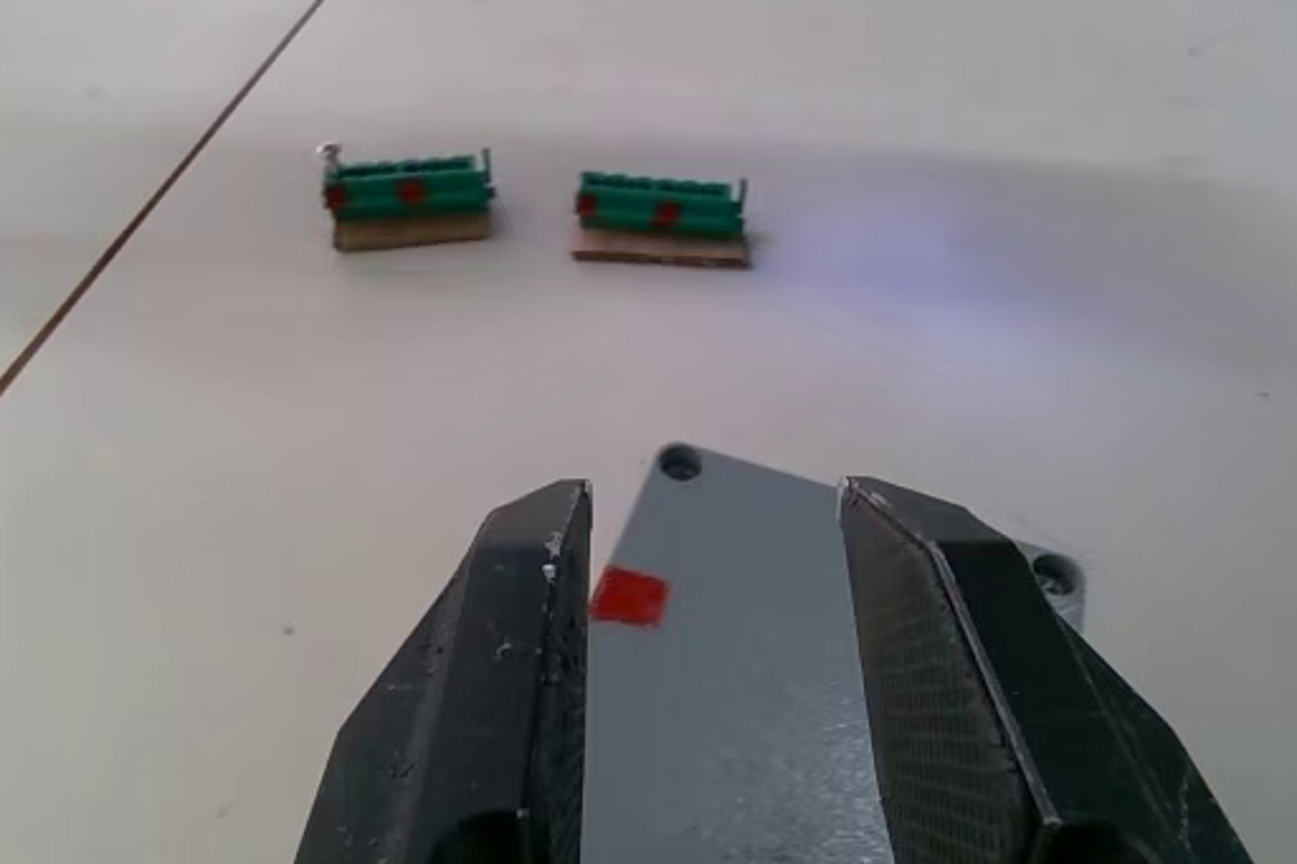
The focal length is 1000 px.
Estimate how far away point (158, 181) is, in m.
0.306
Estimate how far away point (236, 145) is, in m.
0.318
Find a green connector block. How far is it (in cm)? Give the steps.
Pixel: (611, 203)
Edge pixels: (576, 200), (740, 211)
Size in the image = sqrt((740 - 576)^2 + (211 - 200)^2) = 164 px
Real size ≈ 4.6 cm
Depth = focal length * real size / size in the image = 1000 * 4.6 / 164 = 28.0 cm
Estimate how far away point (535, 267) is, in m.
0.282
